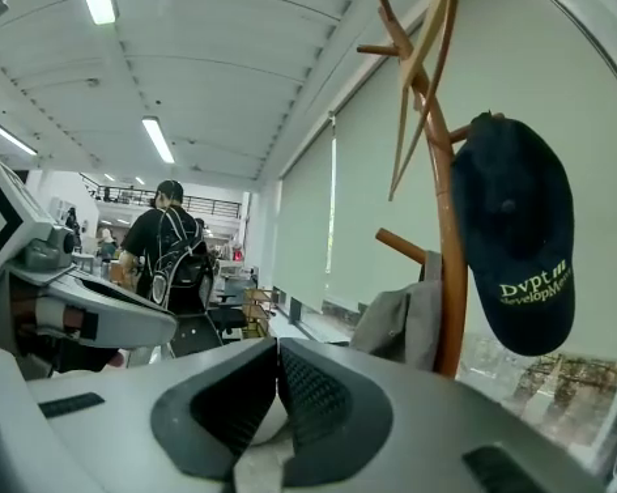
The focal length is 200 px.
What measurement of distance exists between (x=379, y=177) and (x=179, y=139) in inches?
123.69

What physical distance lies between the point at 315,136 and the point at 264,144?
115.4 centimetres

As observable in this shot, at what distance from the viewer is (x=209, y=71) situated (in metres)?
1.426

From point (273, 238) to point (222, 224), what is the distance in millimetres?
1521

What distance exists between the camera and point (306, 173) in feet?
7.684

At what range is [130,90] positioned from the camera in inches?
54.00

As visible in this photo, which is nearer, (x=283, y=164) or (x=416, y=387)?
(x=416, y=387)

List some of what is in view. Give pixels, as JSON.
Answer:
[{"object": "navy cap", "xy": [515, 229]}]

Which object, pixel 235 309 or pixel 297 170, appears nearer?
pixel 235 309

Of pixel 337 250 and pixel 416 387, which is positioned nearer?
pixel 416 387

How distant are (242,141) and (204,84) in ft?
3.998

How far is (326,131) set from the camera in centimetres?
192.7

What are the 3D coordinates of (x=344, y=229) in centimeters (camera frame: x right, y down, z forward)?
(27.4, -12.8, 149.8)

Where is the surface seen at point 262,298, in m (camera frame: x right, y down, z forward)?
(-0.657, 0.762, 2.742)

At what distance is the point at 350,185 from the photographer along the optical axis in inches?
57.70

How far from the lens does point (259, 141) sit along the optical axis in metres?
2.805

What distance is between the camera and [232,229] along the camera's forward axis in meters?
4.184

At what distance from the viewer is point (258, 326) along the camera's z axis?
2.568 m
